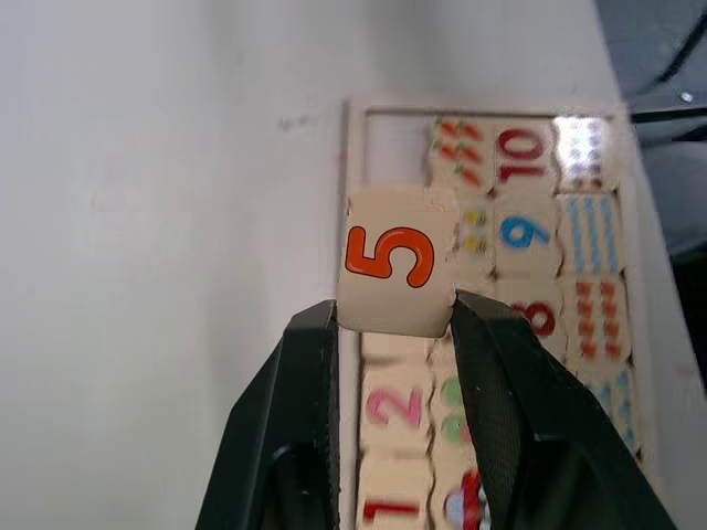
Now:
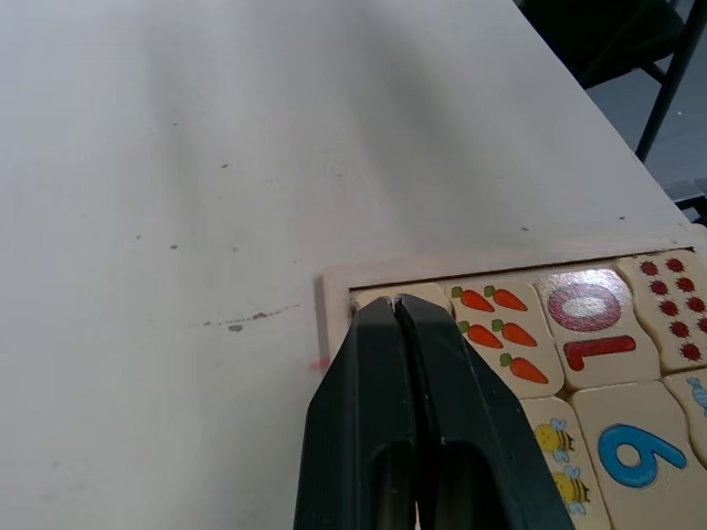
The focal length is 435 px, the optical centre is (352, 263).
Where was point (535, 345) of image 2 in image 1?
[481, 163]
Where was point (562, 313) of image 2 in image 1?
[505, 146]
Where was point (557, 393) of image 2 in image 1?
[485, 194]
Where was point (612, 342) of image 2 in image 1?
[530, 170]
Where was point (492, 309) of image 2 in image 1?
[459, 136]
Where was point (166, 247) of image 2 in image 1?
[240, 62]
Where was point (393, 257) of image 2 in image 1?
[400, 93]
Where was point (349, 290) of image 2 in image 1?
[366, 113]
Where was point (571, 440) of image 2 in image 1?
[485, 219]
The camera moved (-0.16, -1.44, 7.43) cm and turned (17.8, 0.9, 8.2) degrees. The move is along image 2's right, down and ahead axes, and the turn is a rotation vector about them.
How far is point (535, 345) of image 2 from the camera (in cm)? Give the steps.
Match in image 1: (481, 163)
Lens distortion: small
Without the rotation = (481, 163) rotated by (-17.8, -0.9, -8.2) degrees = (465, 283)
Shift in x = 465 - 535 = -70 px
Pixels from centre = 465 - 352 = 113 px
Depth = (focal length * move right - pixels from centre * move ahead) / shift = (435 * (-0.16) - 113 * 7.43) / (-70) = (-69.6 - 839.59) / (-70) = -909.19 / (-70) = 13.0 cm
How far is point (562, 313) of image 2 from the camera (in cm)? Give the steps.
Match in image 1: (505, 146)
Lens distortion: small
Without the rotation = (505, 146) rotated by (-17.8, -0.9, -8.2) degrees = (483, 265)
Shift in x = 483 - 562 = -79 px
Pixels from centre = 483 - 352 = 131 px
Depth = (focal length * move right - pixels from centre * move ahead) / shift = (435 * (-0.16) - 131 * 7.43) / (-79) = (-69.6 - 973.33) / (-79) = -1042.93 / (-79) = 13.2 cm
